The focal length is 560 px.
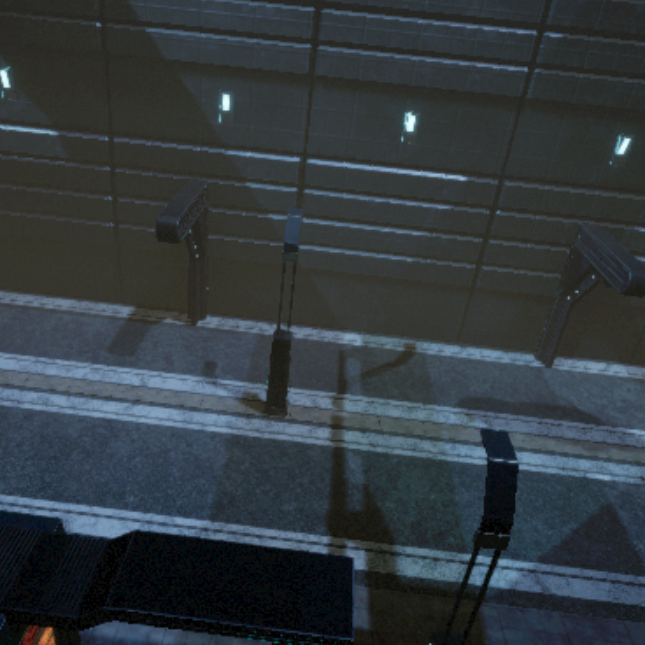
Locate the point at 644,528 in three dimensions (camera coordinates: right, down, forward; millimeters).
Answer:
(7518, 4798, 13808)

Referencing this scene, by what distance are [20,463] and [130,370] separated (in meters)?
4.18

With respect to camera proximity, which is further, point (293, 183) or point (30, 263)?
point (30, 263)

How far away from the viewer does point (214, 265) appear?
743 inches

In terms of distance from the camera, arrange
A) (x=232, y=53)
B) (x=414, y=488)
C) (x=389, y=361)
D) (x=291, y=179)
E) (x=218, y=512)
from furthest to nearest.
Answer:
1. (x=389, y=361)
2. (x=291, y=179)
3. (x=232, y=53)
4. (x=414, y=488)
5. (x=218, y=512)

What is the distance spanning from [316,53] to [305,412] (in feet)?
33.0

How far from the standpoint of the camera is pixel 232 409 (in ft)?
51.2

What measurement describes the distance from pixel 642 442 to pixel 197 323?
1406 cm

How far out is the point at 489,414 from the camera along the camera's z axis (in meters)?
16.8

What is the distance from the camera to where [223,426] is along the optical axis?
1500cm

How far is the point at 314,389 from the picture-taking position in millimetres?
16825

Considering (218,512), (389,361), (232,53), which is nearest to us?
(218,512)

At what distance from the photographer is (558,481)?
48.6 feet

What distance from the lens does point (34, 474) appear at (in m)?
12.9

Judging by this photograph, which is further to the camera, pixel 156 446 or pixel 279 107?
pixel 279 107

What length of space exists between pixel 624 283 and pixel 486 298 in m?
4.96

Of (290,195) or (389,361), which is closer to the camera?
(290,195)

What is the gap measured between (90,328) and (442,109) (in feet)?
42.6

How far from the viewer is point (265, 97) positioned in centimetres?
1605

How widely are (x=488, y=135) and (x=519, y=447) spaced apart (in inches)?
351

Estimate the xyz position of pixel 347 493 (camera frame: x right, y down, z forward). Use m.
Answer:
(0.57, 4.02, 13.58)

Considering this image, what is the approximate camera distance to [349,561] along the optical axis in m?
7.58

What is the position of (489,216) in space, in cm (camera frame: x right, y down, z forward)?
(515, -333, 1749)
